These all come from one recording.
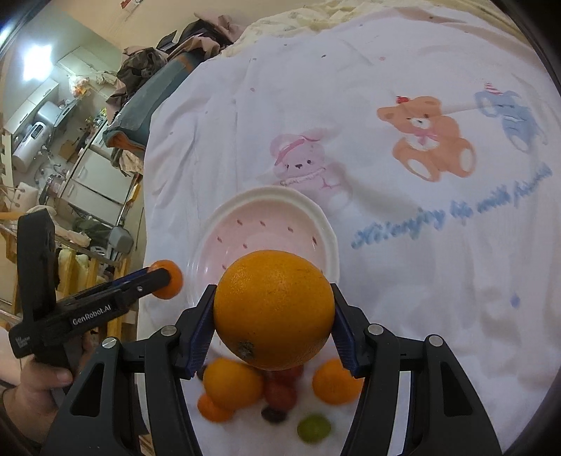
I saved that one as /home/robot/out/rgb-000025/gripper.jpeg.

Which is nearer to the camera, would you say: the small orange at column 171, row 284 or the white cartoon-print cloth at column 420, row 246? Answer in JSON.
{"estimate": "white cartoon-print cloth"}
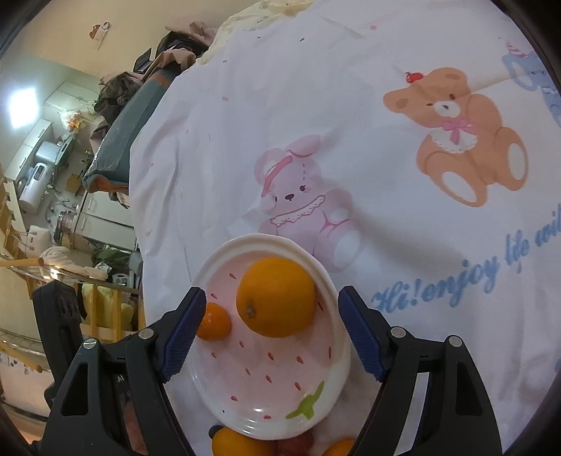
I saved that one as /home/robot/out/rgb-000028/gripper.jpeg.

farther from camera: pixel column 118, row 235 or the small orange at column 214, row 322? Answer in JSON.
{"estimate": "pixel column 118, row 235"}
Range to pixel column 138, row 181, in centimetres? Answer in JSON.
{"estimate_cm": 38.0}
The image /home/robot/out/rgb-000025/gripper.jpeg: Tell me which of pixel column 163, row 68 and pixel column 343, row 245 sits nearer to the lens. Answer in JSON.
{"estimate": "pixel column 343, row 245"}
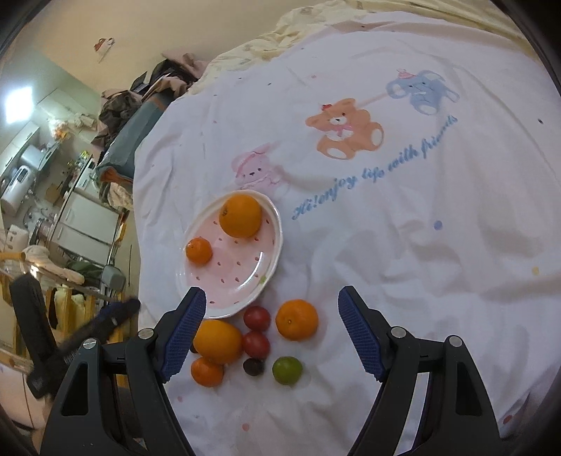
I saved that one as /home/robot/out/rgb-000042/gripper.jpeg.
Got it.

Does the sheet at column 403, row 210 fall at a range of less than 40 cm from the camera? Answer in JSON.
{"estimate": true}
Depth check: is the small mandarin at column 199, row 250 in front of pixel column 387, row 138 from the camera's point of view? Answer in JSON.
{"estimate": false}
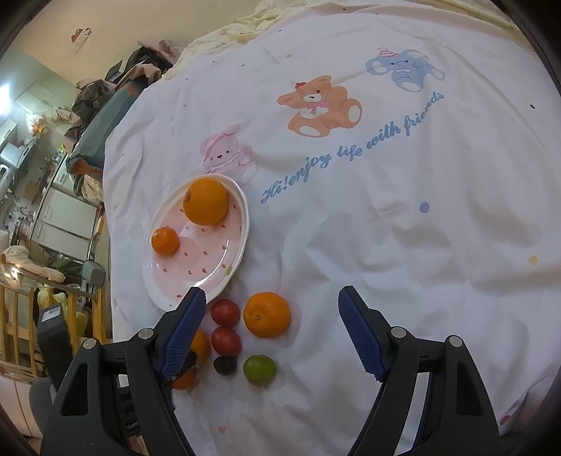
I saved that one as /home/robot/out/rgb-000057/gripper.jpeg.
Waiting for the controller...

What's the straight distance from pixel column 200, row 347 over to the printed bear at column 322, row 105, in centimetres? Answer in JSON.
{"estimate_cm": 33.5}
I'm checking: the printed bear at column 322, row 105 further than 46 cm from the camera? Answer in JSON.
{"estimate": false}
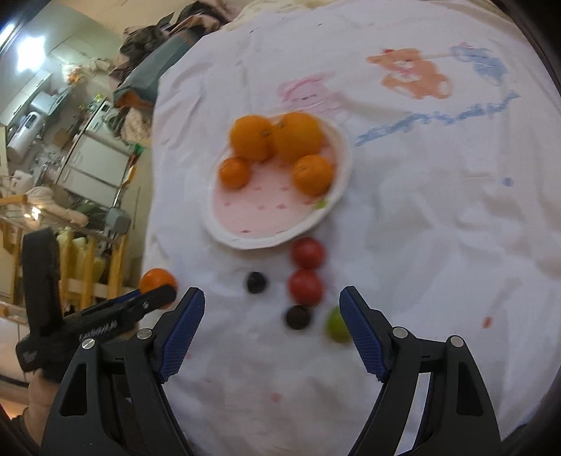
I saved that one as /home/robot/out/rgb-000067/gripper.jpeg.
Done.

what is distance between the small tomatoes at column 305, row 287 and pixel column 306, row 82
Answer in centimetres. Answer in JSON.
{"estimate_cm": 30.6}
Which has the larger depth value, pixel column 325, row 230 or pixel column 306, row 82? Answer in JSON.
{"estimate": "pixel column 306, row 82"}
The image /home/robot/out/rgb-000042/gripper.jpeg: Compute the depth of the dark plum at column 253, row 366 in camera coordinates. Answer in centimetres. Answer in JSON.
{"estimate_cm": 21.4}
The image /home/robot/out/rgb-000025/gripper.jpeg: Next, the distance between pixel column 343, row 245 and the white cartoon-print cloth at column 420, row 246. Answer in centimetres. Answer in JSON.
{"estimate_cm": 7.8}
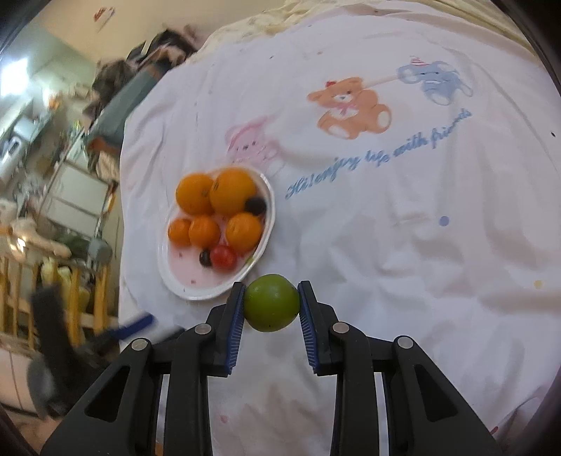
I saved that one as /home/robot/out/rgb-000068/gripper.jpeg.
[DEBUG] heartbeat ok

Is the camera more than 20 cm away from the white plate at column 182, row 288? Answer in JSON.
{"estimate": true}
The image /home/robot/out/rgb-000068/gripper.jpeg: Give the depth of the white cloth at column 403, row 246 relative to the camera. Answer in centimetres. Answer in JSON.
{"estimate_cm": 17.7}
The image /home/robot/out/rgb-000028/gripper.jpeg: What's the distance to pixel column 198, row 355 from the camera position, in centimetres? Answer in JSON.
{"estimate_cm": 21.5}
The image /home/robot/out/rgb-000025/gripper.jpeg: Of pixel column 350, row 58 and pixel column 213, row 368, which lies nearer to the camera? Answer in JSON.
{"estimate": "pixel column 213, row 368"}
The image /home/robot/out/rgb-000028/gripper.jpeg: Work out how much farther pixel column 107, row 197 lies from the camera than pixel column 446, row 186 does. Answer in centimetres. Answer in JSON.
{"estimate_cm": 185.2}
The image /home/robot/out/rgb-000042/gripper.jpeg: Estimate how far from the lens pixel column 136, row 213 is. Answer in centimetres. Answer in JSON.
{"estimate_cm": 48.7}
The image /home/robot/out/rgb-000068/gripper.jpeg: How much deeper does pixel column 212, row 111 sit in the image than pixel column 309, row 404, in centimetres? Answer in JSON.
{"estimate_cm": 24.3}
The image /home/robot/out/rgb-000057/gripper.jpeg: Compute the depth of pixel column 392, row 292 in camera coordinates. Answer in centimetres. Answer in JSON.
{"estimate_cm": 15.8}
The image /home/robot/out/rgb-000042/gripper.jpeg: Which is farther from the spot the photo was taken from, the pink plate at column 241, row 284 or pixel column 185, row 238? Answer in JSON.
{"estimate": "pixel column 185, row 238"}
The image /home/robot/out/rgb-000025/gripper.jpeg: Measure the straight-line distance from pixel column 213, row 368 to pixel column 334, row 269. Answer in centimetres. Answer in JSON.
{"estimate_cm": 15.6}
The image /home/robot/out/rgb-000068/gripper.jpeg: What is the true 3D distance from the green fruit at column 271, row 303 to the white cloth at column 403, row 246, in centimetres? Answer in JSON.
{"estimate_cm": 14.6}
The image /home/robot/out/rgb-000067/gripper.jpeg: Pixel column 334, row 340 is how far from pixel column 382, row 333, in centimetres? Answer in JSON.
{"estimate_cm": 10.4}
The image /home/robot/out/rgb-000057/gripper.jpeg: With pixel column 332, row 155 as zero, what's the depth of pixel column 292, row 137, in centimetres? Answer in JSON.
{"estimate_cm": 3.7}
